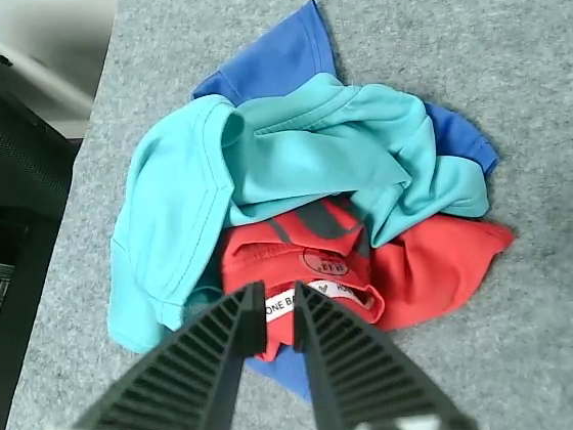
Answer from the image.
pixel (540, 40) range from camera ... 0.29 m
which farther pixel (495, 177) or pixel (230, 46) ... pixel (230, 46)
range to pixel (5, 265) ... 1.41 m
Distance (pixel (540, 40), pixel (230, 46)) ... 0.24 m
depth order pixel (296, 230) vs pixel (446, 16) - farther ... pixel (446, 16)
